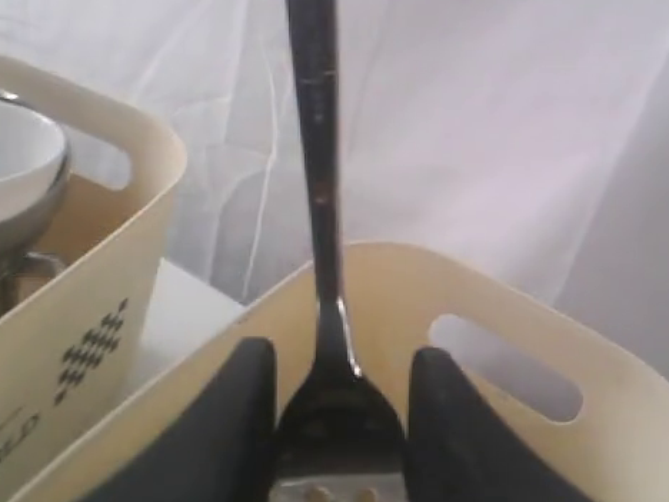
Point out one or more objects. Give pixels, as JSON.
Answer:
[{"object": "fork", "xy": [315, 105]}]

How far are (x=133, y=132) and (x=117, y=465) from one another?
0.620 ft

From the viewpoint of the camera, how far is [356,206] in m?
0.478

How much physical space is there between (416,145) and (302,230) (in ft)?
0.390

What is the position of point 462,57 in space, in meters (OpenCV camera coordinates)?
(0.073, -0.110, 0.395)

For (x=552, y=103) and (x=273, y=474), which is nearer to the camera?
(x=273, y=474)

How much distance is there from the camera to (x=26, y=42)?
57.8 cm

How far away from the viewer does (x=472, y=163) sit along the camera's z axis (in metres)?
0.420

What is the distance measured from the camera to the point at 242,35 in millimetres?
465

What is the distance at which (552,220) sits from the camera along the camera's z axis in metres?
0.412

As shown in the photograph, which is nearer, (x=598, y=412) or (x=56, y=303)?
(x=56, y=303)

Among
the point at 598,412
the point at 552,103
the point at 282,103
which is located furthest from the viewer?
the point at 282,103

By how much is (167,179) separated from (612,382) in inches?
8.84

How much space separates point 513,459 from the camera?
84 millimetres

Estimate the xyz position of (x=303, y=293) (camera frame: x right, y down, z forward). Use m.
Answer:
(-0.013, 0.018, 0.301)

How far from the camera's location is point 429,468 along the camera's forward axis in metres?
0.101

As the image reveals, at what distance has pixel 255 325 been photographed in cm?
27.4

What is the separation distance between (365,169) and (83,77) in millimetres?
256
